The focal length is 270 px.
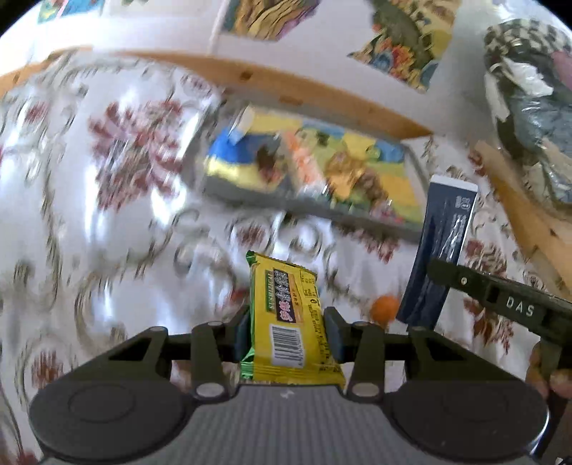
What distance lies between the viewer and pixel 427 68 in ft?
1.645

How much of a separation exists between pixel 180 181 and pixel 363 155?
1.104ft

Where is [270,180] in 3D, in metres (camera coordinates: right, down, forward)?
(-0.025, -0.094, 0.361)

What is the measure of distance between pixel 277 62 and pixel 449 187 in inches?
19.47

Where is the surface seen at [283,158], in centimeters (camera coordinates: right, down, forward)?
(-0.8, -13.3, 37.7)

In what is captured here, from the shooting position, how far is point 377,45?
46.7 cm

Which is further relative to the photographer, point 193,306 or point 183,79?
point 183,79

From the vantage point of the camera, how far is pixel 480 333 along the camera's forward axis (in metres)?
0.293

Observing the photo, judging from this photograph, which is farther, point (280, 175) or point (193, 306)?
point (280, 175)

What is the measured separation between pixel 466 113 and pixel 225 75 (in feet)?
2.224

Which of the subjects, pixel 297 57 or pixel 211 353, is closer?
pixel 211 353

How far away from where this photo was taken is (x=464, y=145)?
1.508 feet

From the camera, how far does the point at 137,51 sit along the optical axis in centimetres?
36.2

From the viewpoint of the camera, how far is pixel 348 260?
338 mm

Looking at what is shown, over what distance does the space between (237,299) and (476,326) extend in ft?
1.084

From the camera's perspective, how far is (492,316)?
0.286m

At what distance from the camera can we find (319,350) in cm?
11.4

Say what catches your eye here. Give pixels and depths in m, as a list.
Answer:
- yellow snack bar (290,322): 0.123 m
- small orange ball (384,308): 0.308 m
- grey tray (417,168): 0.460 m
- desk (107,214): 0.242 m
